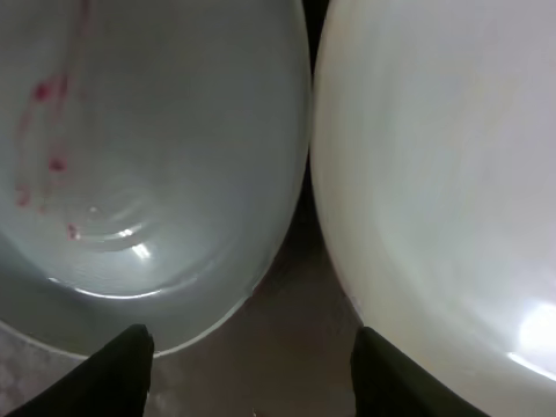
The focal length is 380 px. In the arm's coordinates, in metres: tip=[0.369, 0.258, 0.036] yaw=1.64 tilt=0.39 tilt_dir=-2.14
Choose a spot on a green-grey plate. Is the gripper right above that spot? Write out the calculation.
Green-grey plate: at (114, 151)
Spot straight below the gripper: (287, 281)
Gap right in the picture ≈ -0.066 m
Gap up in the picture ≈ 0.046 m
Picture right, in the arm's axes = (cos(yaw), sin(yaw)) = (cos(1.64), sin(1.64)) = (-0.069, 0.998)
Picture up, in the arm's axes = (-sin(yaw), cos(yaw)) = (-0.998, -0.069)
Move = gap right · picture right + gap up · picture up = -0.066 · (-0.069, 0.998) + 0.046 · (-0.998, -0.069) = (-0.041, -0.069) m
Target = tip + move = (0.369, 0.258) + (-0.041, -0.069) = (0.328, 0.189) m
Distance to move = √((-0.041)² + (-0.069)²) = 0.080 m
Lined up (within 0.02 m)? 0.080 ≥ 0.02, so no
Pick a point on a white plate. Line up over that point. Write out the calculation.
White plate: at (473, 184)
Spot straight below the gripper: (287, 281)
Gap right in the picture ≈ 0.054 m
Gap up in the picture ≈ 0.038 m
Picture right, in the arm's axes = (cos(yaw), sin(yaw)) = (cos(1.64), sin(1.64)) = (-0.069, 0.998)
Picture up, in the arm's axes = (-sin(yaw), cos(yaw)) = (-0.998, -0.069)
Move = gap right · picture right + gap up · picture up = 0.054 · (-0.069, 0.998) + 0.038 · (-0.998, -0.069) = (-0.042, 0.051) m
Target = tip + move = (0.369, 0.258) + (-0.042, 0.051) = (0.327, 0.309) m
Distance to move = √((-0.042)² + 0.051²) = 0.066 m
Lined up before moving (within 0.02 m)? 0.066 ≥ 0.02, so no
